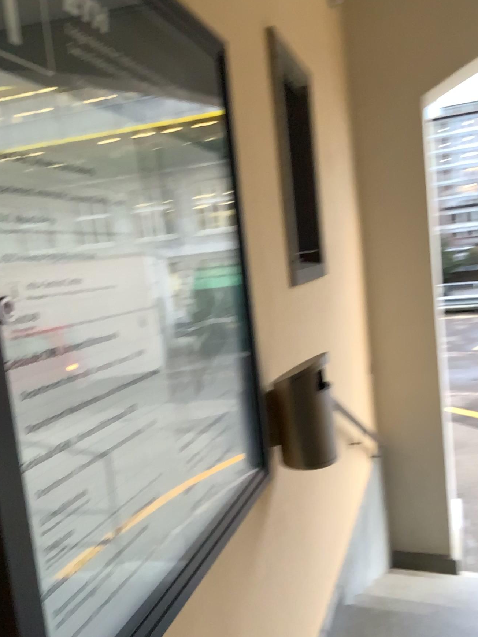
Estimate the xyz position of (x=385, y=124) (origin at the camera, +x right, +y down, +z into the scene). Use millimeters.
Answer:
(969, -1283, 3895)

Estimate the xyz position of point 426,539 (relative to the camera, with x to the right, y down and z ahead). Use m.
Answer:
(1.32, 1.56, 4.13)

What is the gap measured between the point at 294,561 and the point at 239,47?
165cm

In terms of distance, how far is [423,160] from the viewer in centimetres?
382

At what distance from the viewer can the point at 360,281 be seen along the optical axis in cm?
406

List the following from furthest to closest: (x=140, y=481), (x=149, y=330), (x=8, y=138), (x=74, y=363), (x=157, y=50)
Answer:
(x=157, y=50) > (x=149, y=330) > (x=140, y=481) > (x=74, y=363) > (x=8, y=138)

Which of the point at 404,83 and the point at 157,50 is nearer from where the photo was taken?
the point at 157,50

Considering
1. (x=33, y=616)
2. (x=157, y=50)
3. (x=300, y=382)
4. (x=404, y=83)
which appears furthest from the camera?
(x=404, y=83)

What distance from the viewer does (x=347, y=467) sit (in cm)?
280

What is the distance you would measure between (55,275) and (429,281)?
3452mm

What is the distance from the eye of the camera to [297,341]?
2.63 meters

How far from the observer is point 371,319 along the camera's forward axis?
4.07 metres

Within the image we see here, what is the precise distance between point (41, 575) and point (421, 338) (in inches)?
141

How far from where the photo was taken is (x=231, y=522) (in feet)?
4.47

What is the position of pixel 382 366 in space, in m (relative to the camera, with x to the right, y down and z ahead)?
(1.00, 0.33, 4.08)

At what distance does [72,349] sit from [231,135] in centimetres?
103

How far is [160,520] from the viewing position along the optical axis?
1048 mm

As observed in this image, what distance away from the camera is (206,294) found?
1.33 m

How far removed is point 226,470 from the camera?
1.39 metres

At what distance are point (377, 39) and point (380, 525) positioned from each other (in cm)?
308

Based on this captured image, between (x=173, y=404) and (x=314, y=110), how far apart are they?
211 cm

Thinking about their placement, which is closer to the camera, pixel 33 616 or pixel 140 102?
pixel 33 616

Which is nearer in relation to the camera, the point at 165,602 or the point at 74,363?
the point at 74,363
